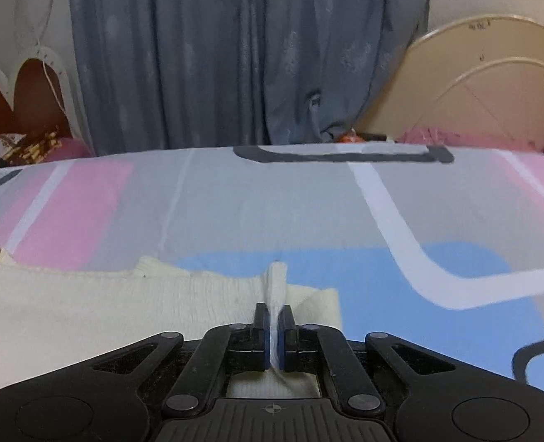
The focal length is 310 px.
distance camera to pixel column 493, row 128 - 42in.
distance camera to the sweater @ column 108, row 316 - 5in.
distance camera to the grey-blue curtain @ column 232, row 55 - 38in.
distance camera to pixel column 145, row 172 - 11in.
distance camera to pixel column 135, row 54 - 35in.
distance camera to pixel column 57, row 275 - 7in.
